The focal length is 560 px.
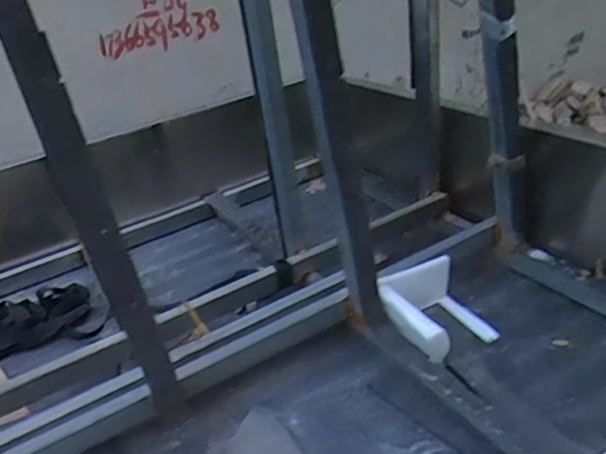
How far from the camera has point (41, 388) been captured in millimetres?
1171

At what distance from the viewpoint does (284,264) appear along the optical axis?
1337 mm

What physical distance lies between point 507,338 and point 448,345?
0.18m

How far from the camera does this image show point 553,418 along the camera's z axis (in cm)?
94.7

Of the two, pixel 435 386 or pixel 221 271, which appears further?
pixel 221 271

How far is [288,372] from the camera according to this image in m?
1.15

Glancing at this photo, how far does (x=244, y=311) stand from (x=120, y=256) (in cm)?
52.9

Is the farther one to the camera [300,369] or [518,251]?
[518,251]

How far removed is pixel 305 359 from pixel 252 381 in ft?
0.39

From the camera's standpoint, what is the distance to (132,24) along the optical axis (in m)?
2.29

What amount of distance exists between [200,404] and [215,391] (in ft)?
0.17

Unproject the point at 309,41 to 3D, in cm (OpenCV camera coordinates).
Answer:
(1.1, -30.0, 90.3)

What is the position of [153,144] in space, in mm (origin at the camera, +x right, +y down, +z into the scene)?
(-552, -307, 2066)

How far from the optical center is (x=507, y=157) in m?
1.19

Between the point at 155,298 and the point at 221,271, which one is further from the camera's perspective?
the point at 221,271

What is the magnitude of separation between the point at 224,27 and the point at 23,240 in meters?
1.14

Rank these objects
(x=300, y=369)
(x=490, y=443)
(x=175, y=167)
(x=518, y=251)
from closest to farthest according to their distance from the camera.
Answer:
(x=490, y=443) < (x=300, y=369) < (x=518, y=251) < (x=175, y=167)

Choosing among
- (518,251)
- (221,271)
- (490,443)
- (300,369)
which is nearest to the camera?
(490,443)

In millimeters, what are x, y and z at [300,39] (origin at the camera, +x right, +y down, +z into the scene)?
(-5, -309, 918)

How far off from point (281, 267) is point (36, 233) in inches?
45.41

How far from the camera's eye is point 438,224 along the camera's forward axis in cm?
148.6

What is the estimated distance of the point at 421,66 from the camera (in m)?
1.26

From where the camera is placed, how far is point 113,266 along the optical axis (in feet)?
2.93
